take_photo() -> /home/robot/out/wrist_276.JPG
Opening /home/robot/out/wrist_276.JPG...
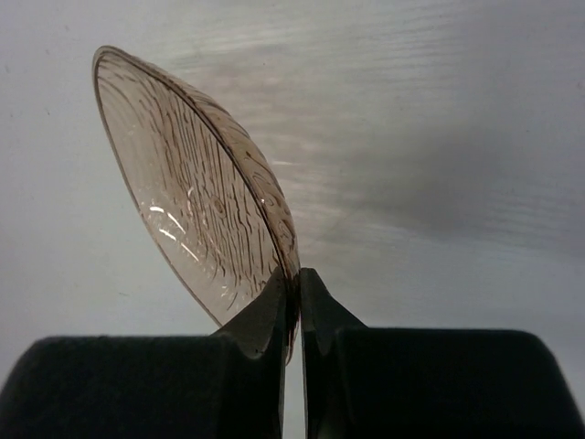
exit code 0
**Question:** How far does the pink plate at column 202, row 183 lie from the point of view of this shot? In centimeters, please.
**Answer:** 16.2

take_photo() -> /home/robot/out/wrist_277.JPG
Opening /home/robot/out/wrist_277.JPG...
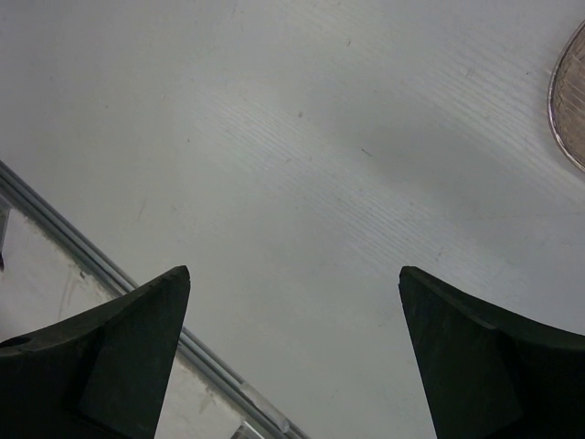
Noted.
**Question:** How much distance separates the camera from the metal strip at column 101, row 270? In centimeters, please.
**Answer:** 43.2

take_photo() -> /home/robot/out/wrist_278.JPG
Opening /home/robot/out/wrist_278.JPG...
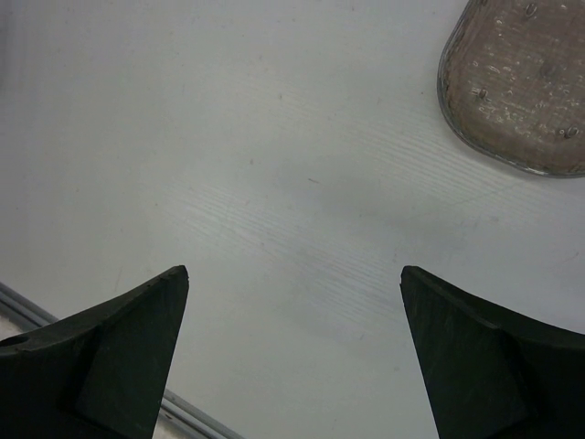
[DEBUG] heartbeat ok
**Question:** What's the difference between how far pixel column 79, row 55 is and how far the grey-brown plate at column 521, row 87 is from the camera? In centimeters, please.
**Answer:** 13.4

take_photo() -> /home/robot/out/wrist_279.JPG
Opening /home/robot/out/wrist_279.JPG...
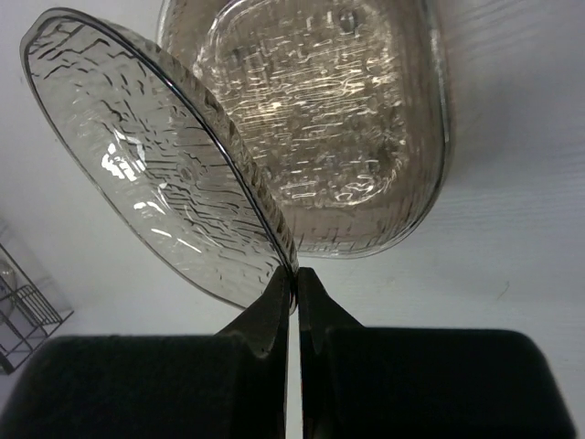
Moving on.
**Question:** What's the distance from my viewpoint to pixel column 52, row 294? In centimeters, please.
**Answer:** 59.4

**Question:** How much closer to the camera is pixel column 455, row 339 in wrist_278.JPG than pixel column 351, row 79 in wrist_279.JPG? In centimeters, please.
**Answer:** 6.0

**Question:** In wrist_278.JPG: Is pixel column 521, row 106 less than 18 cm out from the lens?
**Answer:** no

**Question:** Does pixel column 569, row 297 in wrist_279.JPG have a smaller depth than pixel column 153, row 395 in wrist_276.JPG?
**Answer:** no

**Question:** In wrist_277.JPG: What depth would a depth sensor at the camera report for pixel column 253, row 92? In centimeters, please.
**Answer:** 30.1

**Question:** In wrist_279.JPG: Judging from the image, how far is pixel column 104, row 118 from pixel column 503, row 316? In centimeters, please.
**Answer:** 21.8

